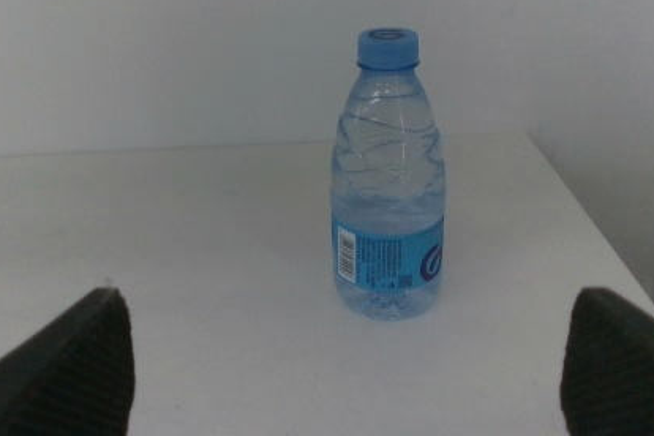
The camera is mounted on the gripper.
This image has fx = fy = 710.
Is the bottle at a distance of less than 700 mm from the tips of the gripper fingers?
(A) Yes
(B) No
(A) Yes
